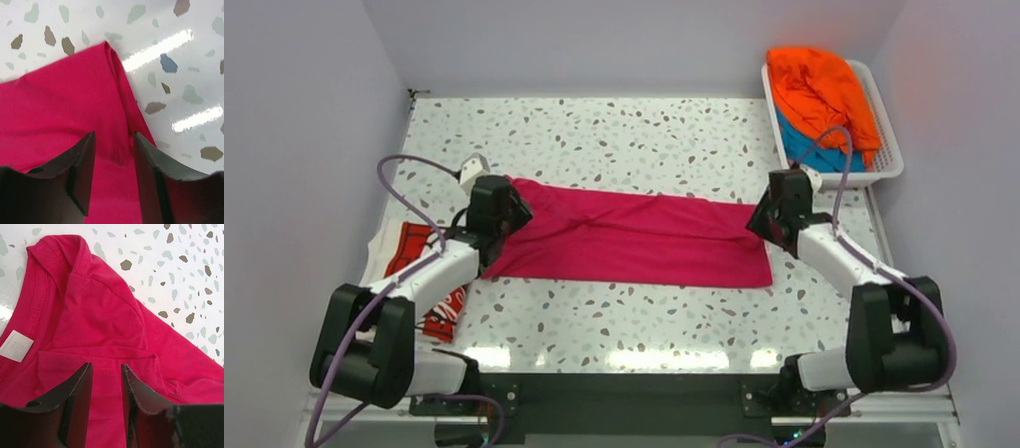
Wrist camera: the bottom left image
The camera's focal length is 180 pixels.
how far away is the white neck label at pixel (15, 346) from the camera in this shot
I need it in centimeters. 17.2 centimeters from the camera.
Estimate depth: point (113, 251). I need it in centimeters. 24.4 centimeters, roughly.
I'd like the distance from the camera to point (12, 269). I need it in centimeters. Around 19.1 centimeters.
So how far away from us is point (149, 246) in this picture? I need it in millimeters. Point (149, 246) sits about 271 millimeters away.
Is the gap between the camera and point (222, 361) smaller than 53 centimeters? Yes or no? yes
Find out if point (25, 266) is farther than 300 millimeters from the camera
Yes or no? no
